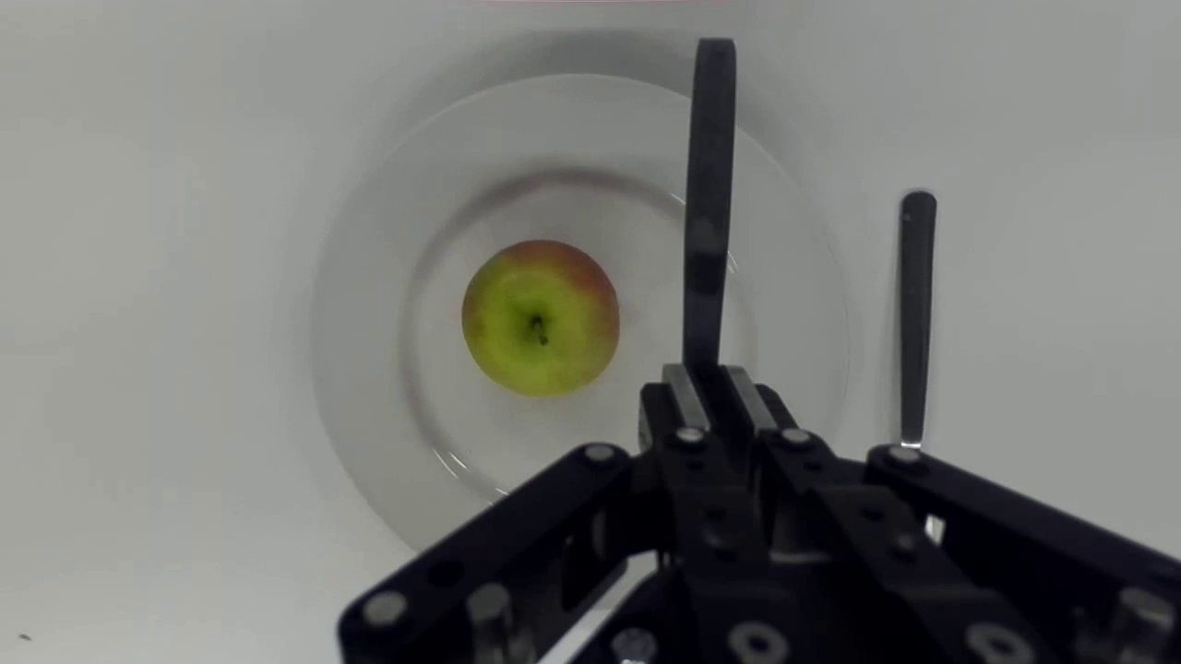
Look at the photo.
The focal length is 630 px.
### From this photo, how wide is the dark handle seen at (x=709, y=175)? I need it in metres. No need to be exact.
0.01 m

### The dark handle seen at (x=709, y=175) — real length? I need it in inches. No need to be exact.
3 in

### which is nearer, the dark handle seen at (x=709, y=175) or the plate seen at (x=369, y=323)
The dark handle

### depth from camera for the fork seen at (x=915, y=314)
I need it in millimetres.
304 mm

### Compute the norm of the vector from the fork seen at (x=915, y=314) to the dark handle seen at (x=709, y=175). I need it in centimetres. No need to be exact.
19 cm

